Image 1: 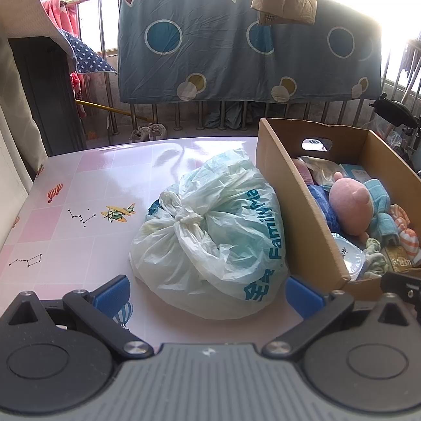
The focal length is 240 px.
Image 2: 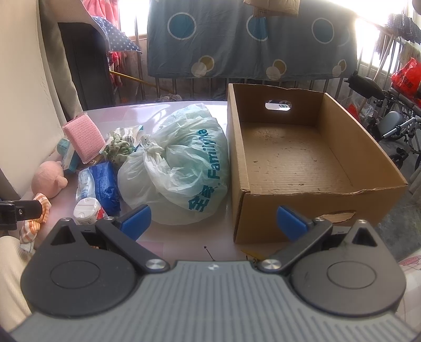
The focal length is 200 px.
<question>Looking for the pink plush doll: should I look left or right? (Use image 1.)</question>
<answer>right</answer>
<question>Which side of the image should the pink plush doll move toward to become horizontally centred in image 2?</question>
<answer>right</answer>
